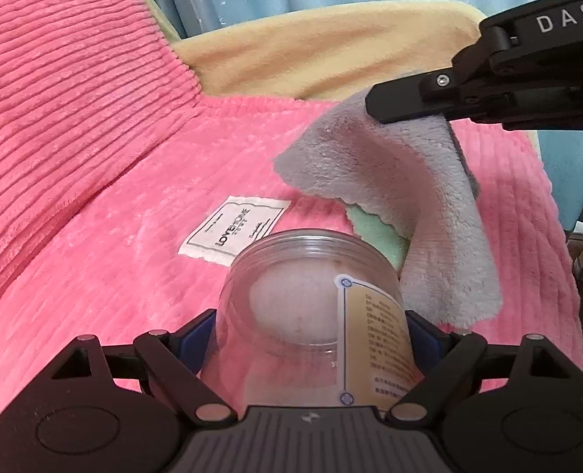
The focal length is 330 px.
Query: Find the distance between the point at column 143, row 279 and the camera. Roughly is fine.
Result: 0.24 m
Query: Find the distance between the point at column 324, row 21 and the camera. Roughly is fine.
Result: 0.39 m
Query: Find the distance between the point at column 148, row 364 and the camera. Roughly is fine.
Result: 0.08 m
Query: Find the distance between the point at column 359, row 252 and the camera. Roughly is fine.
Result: 0.13 m
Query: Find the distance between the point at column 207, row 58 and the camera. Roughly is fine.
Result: 0.49 m
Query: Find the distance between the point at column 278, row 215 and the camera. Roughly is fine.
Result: 0.27 m
